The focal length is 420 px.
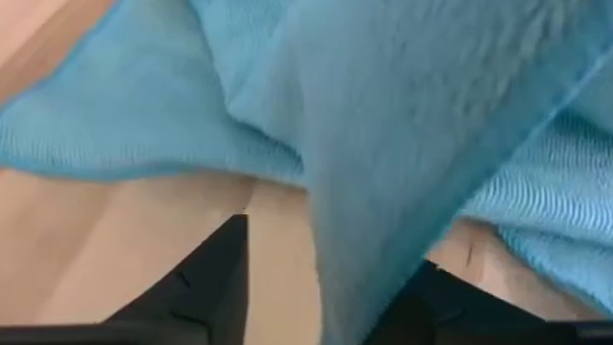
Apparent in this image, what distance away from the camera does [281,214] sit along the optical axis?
0.515 ft

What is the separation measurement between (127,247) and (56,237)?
0.081ft

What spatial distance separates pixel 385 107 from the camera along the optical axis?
7.9cm

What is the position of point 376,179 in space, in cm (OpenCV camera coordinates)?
(1.2, 0.1, 8.0)

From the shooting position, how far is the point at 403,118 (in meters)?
0.075

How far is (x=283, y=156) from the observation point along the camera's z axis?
6.08 inches

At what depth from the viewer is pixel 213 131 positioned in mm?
161

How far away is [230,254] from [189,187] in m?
0.081

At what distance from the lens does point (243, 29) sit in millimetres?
172

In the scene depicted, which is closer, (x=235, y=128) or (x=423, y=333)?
(x=423, y=333)

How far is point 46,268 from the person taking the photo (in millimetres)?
133

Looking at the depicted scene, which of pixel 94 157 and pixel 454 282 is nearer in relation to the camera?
pixel 454 282

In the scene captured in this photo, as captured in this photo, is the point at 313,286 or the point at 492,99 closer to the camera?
the point at 492,99

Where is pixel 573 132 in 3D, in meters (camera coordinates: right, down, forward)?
(0.100, -0.015, 0.171)

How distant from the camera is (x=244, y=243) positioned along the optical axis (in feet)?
0.292

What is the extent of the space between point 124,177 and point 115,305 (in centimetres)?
4.7

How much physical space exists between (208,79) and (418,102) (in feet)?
0.398

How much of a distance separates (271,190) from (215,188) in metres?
0.021

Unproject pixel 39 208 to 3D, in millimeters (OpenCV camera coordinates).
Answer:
(-95, 13, 142)

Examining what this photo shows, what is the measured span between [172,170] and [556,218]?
0.459ft

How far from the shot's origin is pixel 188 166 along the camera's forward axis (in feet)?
0.514
